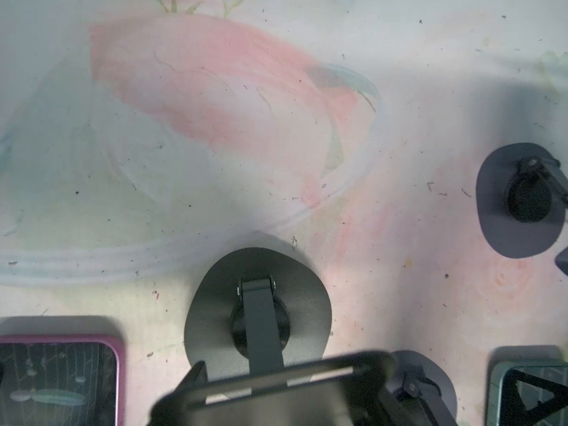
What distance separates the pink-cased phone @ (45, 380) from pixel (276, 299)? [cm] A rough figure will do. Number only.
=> 13
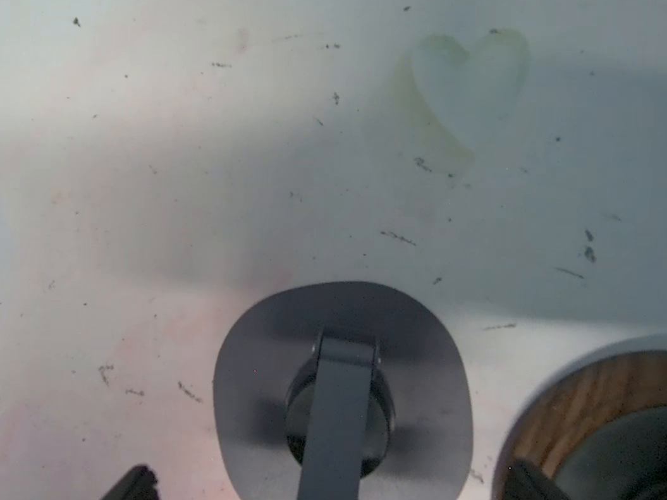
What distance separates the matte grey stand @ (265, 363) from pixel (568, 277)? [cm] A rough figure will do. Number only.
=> 10
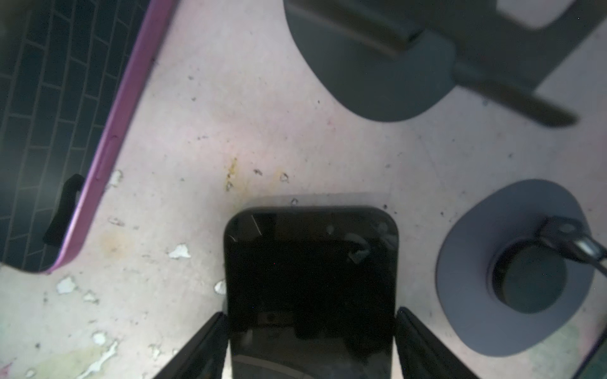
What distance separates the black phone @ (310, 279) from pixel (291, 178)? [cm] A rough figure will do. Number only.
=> 4
